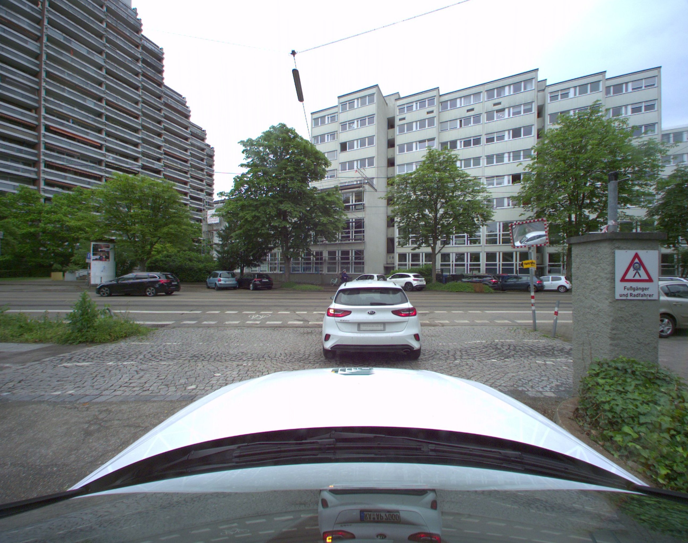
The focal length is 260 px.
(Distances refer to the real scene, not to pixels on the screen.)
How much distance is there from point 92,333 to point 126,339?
2.12 ft

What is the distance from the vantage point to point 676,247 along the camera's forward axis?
26.8m

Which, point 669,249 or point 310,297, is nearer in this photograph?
point 310,297

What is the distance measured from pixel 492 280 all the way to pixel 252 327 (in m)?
20.7

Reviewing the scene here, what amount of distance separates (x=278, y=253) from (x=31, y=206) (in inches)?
1244

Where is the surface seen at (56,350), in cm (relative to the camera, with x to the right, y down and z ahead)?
(-587, 160, 516)

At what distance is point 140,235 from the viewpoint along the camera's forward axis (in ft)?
74.0

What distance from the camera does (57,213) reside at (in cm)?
3346

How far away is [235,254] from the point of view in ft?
85.1

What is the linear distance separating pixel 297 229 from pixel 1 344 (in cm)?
1998

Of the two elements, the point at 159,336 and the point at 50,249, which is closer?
the point at 159,336

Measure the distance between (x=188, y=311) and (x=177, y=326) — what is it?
258 cm

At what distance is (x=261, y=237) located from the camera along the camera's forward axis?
2368 centimetres

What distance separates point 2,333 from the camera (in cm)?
308

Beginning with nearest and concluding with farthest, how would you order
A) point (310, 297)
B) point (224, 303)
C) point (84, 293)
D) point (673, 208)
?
point (84, 293) < point (224, 303) < point (310, 297) < point (673, 208)

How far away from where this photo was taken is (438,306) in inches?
473

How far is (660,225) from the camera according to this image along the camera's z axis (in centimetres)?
2536

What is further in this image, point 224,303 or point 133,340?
point 224,303

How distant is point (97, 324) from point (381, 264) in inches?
1219

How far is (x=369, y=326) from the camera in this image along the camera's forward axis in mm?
4198

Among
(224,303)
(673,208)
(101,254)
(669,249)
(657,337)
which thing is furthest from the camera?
(669,249)

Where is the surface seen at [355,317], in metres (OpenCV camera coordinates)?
(0.11, 0.80, 4.34)

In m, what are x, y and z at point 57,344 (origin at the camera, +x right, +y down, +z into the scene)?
(-6.35, 1.61, 5.61)
